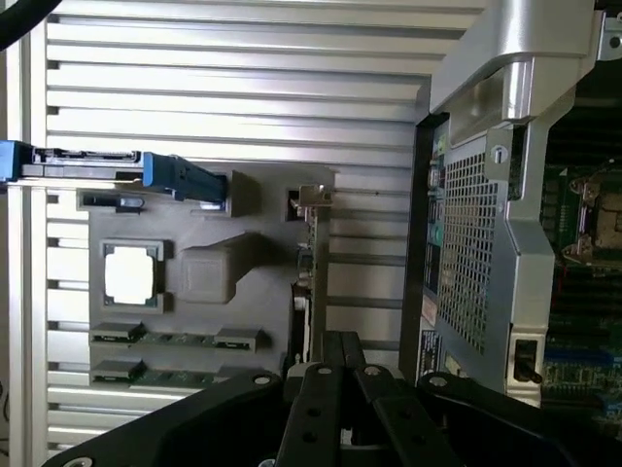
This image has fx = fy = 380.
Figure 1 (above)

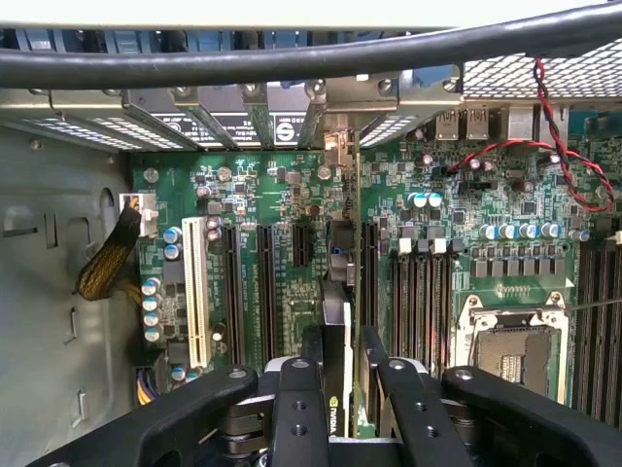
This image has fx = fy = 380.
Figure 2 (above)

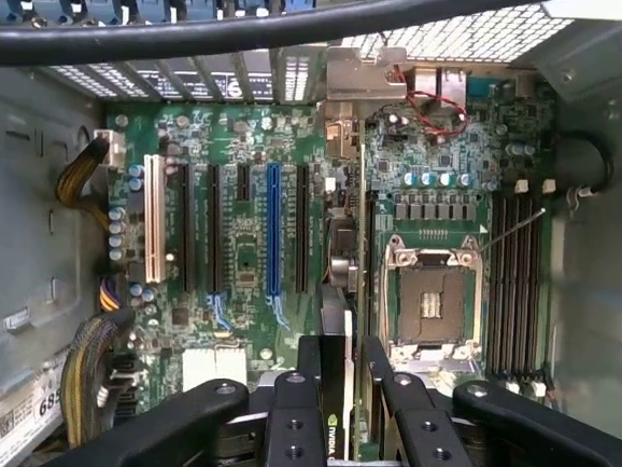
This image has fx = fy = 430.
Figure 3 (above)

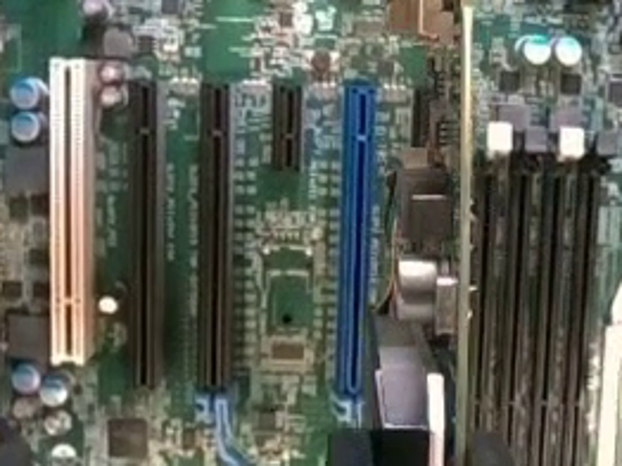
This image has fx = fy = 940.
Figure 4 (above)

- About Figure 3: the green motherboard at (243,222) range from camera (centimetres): 30.0
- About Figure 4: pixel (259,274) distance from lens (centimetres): 28.0
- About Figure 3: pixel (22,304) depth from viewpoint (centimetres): 21.1
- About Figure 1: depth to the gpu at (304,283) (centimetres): 27.4
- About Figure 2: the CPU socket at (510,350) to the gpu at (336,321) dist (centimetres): 16.3
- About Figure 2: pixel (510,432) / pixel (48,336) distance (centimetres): 16.6
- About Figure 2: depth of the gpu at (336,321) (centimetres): 14.2
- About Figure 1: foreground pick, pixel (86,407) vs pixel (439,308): pixel (439,308)
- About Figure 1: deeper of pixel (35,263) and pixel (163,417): pixel (35,263)
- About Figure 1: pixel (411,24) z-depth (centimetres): 32.6
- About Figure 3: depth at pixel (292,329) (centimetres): 30.6
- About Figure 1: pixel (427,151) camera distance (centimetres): 31.8
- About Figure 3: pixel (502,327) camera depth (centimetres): 31.3
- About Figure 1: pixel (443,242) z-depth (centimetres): 28.2
